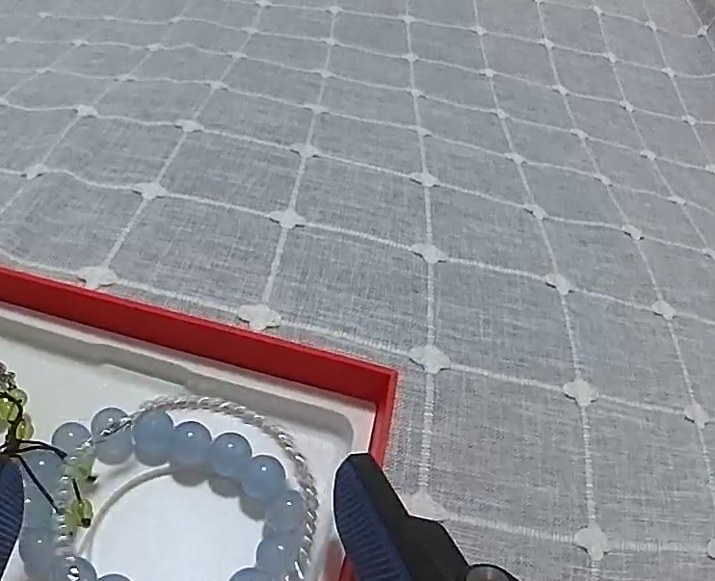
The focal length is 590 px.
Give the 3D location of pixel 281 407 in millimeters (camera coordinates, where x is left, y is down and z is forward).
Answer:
(21, 33, 168)

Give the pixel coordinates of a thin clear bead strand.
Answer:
[298,462]

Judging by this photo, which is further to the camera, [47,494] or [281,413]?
[281,413]

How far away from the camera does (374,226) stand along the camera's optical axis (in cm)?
31.5

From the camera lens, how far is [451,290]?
289mm

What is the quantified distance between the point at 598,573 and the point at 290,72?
402 millimetres

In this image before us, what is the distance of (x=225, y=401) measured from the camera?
0.163 m

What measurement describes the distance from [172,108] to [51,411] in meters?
0.289

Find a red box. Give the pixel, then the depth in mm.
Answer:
(105, 305), 165 mm

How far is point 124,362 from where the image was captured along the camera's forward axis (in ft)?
0.547

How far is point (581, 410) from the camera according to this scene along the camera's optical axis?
0.821 feet

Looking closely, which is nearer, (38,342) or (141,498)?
(141,498)

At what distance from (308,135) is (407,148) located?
0.217 ft

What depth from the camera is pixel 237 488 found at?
0.492 ft

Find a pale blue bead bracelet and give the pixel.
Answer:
(201,448)

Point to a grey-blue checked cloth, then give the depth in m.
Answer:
(490, 145), 0.427 m

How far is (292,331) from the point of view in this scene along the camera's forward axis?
24.8 centimetres

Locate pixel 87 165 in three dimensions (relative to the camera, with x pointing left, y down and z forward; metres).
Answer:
(0.159, -0.078, 0.325)

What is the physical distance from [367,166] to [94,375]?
239 mm

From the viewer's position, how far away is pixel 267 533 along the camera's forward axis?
142mm

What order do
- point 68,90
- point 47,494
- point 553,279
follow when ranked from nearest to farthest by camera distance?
point 47,494
point 553,279
point 68,90
